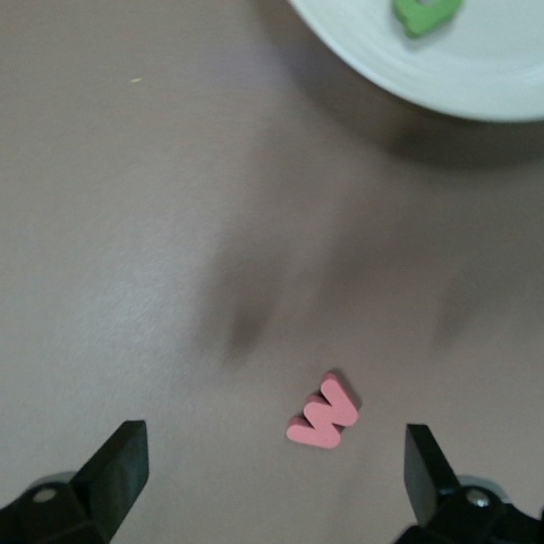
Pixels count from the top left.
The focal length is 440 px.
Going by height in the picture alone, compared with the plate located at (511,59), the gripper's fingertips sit lower.
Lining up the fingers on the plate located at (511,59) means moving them 10cm to the right and 15cm up.
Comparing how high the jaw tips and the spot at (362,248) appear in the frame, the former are lower.
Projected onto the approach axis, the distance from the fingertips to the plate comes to 3cm.
